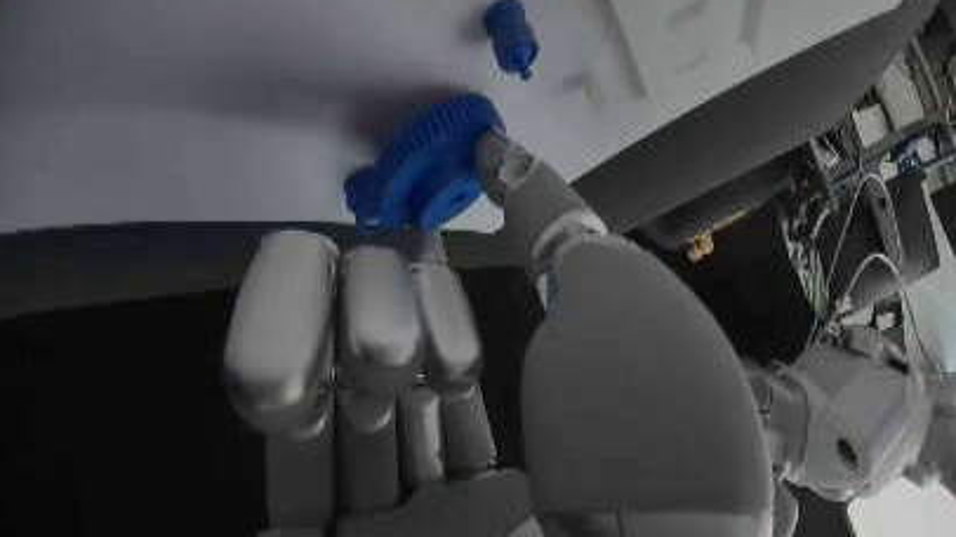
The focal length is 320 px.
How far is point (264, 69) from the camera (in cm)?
6.8
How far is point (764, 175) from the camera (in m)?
0.929
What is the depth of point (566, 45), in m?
0.106
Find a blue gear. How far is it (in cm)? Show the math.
Pixel: (425, 175)
Edge pixels: (356, 226), (499, 118)
Span in pixels = √((499 − 356)² + (226 − 118)²) = 179 px
Real span ≈ 7.5 cm
Distance from the camera = focal length × real span / span in pixels = 320 × 7.5 / 179 = 13.4 cm
